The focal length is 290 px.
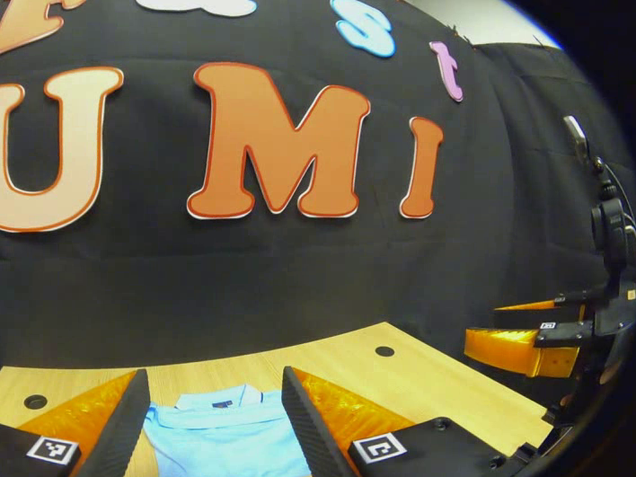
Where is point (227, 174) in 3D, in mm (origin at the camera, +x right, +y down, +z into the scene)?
(-150, -128, 469)

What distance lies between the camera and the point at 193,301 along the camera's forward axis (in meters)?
0.52

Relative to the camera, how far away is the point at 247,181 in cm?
49.5

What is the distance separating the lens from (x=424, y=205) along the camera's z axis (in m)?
0.76

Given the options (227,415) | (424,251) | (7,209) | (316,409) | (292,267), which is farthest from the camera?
(424,251)

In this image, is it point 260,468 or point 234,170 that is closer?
point 260,468

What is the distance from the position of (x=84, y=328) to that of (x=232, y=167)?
474 mm

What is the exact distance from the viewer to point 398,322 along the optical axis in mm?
871

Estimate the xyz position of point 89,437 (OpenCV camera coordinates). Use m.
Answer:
(-0.071, 0.082, 0.052)

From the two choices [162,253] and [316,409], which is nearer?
[316,409]

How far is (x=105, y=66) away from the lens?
308 mm

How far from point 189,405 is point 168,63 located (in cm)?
73.4

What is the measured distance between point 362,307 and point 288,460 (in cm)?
49.3

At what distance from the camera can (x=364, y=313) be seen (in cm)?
79.0

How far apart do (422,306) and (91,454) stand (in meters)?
0.96

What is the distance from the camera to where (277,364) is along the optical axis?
0.64 metres

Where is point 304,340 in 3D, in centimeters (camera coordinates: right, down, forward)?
(-2.3, 29.9, 71.7)

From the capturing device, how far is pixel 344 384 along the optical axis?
580 millimetres

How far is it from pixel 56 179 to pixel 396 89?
0.80 metres

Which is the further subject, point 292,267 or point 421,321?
point 421,321

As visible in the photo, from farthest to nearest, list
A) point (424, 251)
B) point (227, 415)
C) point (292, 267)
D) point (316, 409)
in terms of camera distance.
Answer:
point (424, 251)
point (292, 267)
point (227, 415)
point (316, 409)

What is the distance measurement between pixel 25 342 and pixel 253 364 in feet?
1.80

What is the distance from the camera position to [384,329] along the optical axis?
0.87m
